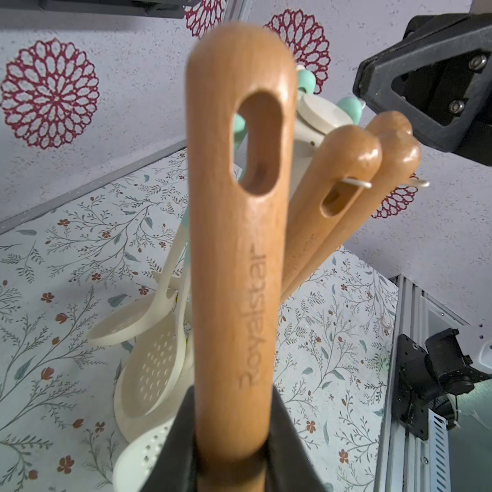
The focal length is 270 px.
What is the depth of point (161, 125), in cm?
69.0
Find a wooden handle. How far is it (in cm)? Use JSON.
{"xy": [241, 76], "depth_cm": 4.2}
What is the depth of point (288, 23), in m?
0.643
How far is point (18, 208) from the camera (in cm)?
49.4
